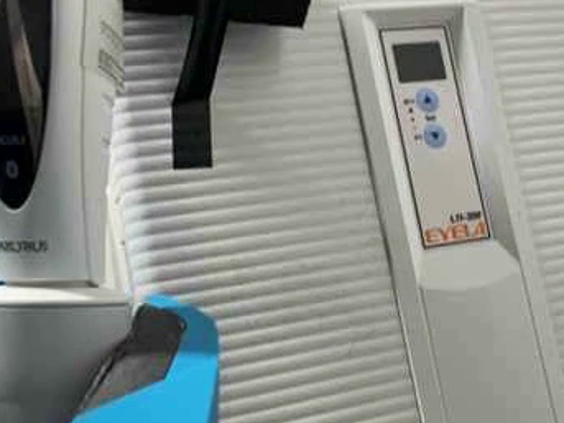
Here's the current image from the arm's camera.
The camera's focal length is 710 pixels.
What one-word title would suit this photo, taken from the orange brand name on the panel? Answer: Eyela
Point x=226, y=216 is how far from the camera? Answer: 13.5 inches
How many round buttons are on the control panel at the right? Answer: Two buttons
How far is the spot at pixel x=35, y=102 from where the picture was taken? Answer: 4.4 inches
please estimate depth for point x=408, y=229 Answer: 14.3 inches
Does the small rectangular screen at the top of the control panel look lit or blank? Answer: The small screen looks dark and blank.
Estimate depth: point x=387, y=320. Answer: 13.8 inches
